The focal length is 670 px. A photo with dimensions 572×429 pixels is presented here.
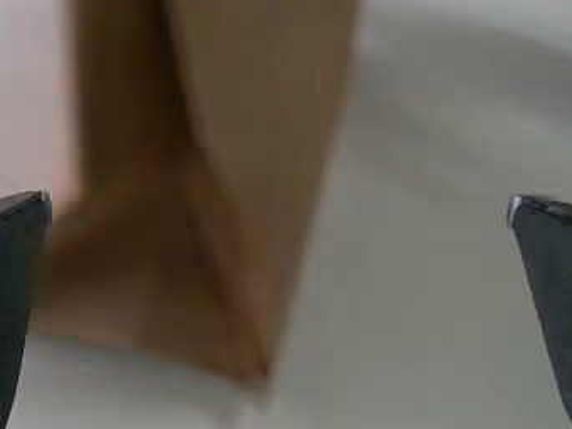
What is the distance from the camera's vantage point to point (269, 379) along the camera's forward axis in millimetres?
196

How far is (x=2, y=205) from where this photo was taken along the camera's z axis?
8.5 cm

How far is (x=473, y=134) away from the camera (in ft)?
1.023

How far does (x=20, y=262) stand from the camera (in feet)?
0.279

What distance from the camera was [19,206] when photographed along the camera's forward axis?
0.086 meters

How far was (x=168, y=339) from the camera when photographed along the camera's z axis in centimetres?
18.5
